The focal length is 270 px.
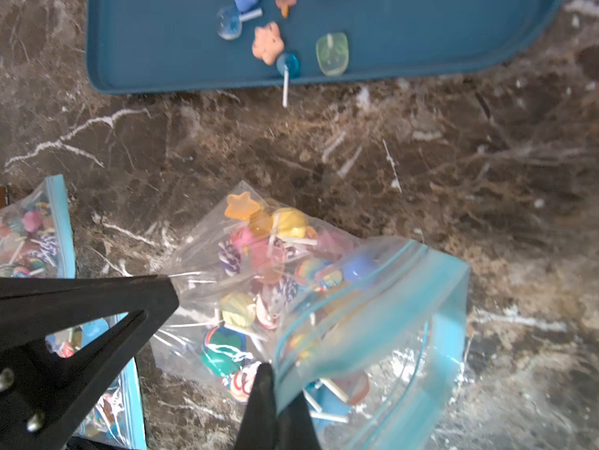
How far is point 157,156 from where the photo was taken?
0.823ft

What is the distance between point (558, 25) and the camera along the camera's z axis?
0.501ft

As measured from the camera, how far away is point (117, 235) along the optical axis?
0.906 ft

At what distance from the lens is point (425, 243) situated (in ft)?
0.584

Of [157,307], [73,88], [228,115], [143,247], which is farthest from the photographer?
[73,88]

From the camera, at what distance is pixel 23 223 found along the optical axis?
11.51 inches

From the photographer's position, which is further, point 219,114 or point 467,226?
point 219,114

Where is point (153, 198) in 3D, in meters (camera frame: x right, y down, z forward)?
(-0.147, -0.025, 0.255)

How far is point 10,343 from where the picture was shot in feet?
0.276

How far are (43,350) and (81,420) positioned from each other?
0.033m

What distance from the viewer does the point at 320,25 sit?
186mm

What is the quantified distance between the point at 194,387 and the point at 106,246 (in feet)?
0.565

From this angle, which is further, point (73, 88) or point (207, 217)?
point (73, 88)

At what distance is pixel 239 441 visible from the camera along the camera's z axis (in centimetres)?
6.2

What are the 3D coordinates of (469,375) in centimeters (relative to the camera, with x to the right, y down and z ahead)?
(10.3, 8.5, 17.4)

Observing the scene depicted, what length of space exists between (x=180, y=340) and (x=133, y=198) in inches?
5.65

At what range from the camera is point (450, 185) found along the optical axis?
17.2 centimetres

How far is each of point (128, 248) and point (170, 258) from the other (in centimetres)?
6.2

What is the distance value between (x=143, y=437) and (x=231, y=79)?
1.137 ft

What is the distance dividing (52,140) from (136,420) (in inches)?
12.91

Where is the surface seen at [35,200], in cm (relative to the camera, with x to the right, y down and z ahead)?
(-31.1, -2.7, 28.6)

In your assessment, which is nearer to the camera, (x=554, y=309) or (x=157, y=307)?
(x=157, y=307)

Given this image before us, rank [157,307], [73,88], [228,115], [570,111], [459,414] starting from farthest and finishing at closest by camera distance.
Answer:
[73,88], [228,115], [459,414], [570,111], [157,307]
